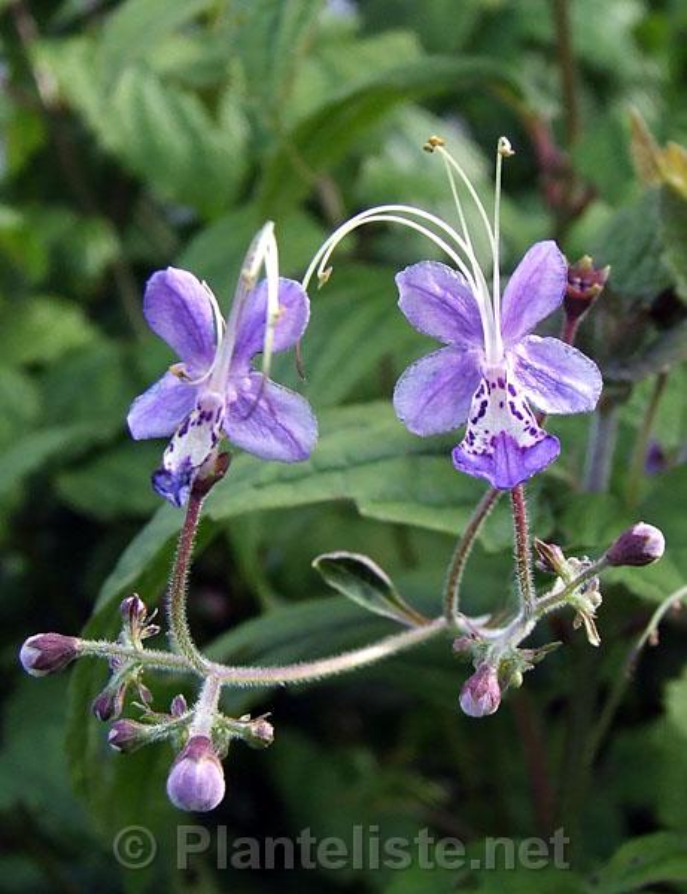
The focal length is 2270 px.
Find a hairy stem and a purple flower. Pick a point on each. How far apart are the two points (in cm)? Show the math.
Hairy stem: pixel (328, 663), depth ~ 20.7 cm
Purple flower: pixel (480, 340), depth ~ 20.0 cm
Difference across the image ~ 3.2 cm
Depth difference = 20.7 - 20.0 = 0.7 cm
Distance = sqrt(difference across the image**2 + depth difference**2) = sqrt(3.2**2 + 0.7**2) = 3.3 cm
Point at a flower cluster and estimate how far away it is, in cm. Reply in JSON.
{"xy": [288, 429], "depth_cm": 19.2}
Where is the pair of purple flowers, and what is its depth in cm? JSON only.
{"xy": [423, 394], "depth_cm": 19.8}
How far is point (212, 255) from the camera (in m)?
0.306
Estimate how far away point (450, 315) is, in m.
0.200
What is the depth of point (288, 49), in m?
0.252
